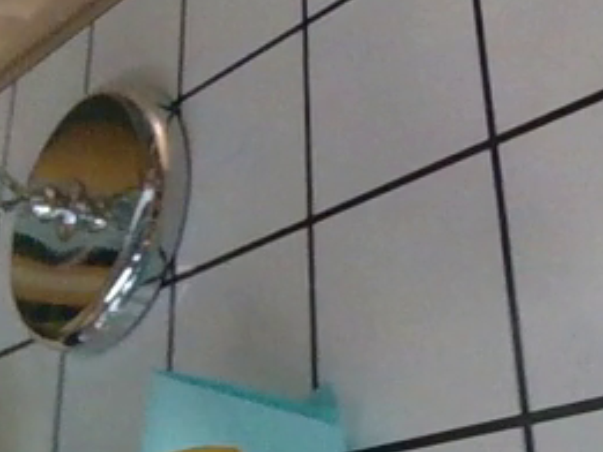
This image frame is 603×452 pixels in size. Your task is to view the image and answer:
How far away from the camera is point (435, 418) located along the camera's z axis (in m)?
0.322

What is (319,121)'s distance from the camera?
40.9 cm

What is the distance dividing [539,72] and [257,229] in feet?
0.521

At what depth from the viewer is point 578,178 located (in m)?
0.296

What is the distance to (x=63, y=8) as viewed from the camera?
65.4 centimetres

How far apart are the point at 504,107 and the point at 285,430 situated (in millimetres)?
150

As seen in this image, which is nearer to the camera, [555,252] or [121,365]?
[555,252]

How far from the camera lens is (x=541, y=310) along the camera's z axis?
29.7 centimetres

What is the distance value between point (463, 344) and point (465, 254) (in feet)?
0.106

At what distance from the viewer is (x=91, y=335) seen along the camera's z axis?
489mm

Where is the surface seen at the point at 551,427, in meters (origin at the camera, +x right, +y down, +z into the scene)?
(0.079, 0.064, 0.284)

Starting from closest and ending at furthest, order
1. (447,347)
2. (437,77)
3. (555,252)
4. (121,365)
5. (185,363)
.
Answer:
(555,252), (447,347), (437,77), (185,363), (121,365)

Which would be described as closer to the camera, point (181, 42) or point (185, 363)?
point (185, 363)

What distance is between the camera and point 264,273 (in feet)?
1.359

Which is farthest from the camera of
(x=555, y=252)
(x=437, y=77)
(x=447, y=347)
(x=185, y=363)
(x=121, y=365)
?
(x=121, y=365)

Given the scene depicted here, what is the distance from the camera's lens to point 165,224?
1.534 ft

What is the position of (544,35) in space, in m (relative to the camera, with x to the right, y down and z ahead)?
(0.088, -0.069, 0.320)

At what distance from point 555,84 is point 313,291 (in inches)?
5.34

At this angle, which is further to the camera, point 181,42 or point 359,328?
point 181,42

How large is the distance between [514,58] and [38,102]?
0.397 m

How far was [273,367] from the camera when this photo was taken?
0.394m

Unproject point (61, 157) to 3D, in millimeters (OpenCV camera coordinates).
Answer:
(-130, -39, 537)

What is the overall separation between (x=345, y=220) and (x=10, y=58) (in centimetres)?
40.1
